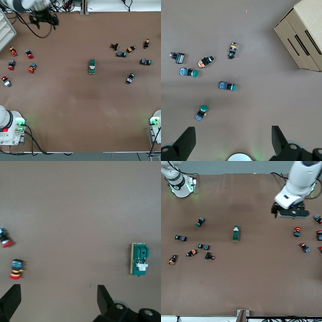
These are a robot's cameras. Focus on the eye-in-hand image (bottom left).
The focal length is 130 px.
left or right the load switch at (x=139, y=259): right
fingertips to the load switch at (x=139, y=259) along approach axis: 12.3 in
